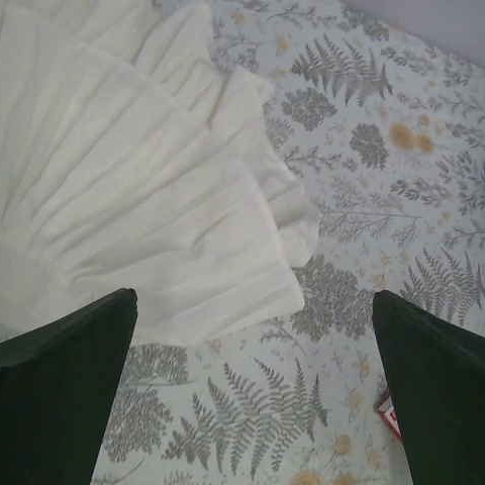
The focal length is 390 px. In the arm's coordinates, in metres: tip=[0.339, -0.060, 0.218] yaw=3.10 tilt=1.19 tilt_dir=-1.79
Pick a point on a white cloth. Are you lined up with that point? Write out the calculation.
White cloth: at (96, 174)
Spot straight below the gripper: (165, 327)
Error right in the image ≈ -0.061 m
Error up in the image ≈ 0.118 m
Image right, in the arm's axes = (cos(yaw), sin(yaw)) = (cos(3.10), sin(3.10)) = (-0.999, 0.042)
Image up, in the arm's axes = (-sin(yaw), cos(yaw)) = (-0.042, -0.999)
Move = error right × image right + error up × image up = -0.061 × (-0.999, 0.042) + 0.118 × (-0.042, -0.999) = (0.056, -0.120) m
Goal = tip + move = (0.339, -0.060) + (0.056, -0.120) = (0.395, -0.180) m
Distance to move = √(0.056² + (-0.120)²) = 0.132 m
Lined up (within 0.02 m)? 0.132 ≥ 0.02, so no
